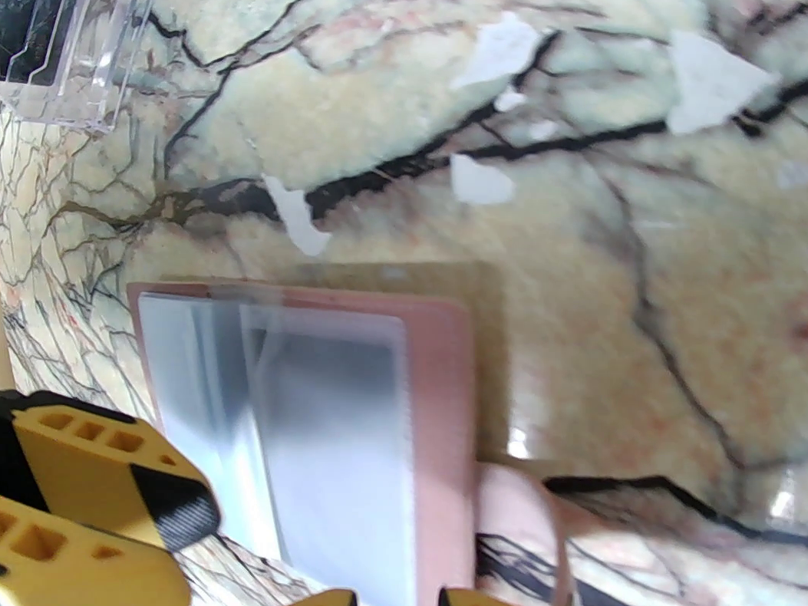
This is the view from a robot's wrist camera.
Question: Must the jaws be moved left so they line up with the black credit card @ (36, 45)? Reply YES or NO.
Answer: YES

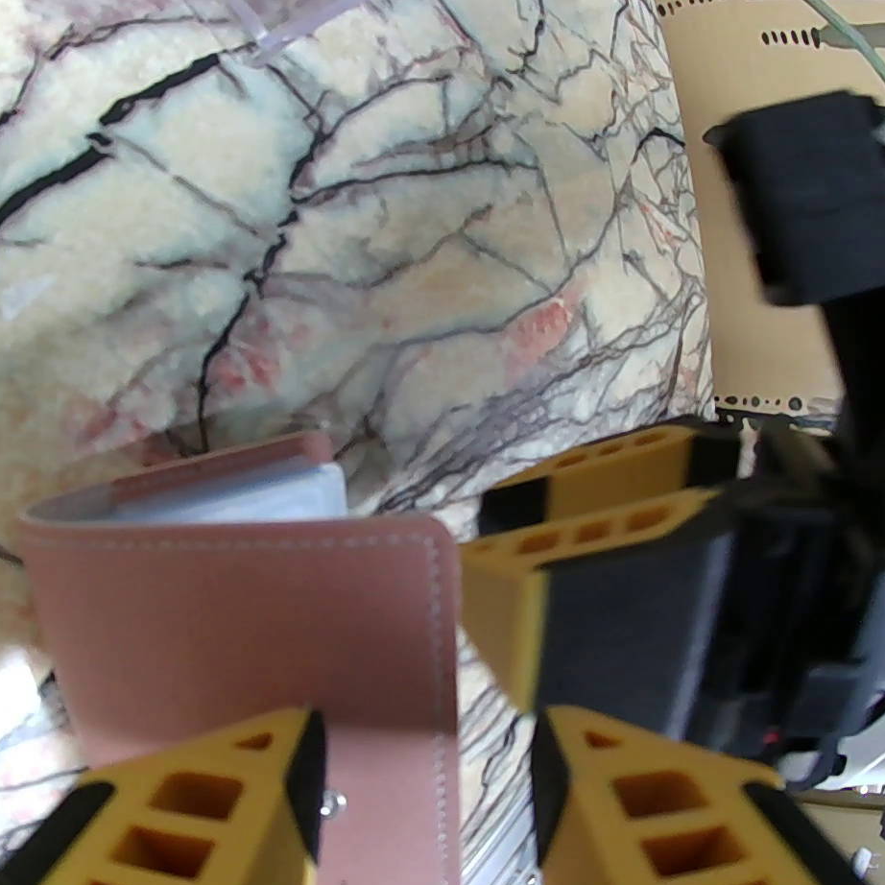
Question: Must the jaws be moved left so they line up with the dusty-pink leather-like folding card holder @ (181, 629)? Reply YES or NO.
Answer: YES

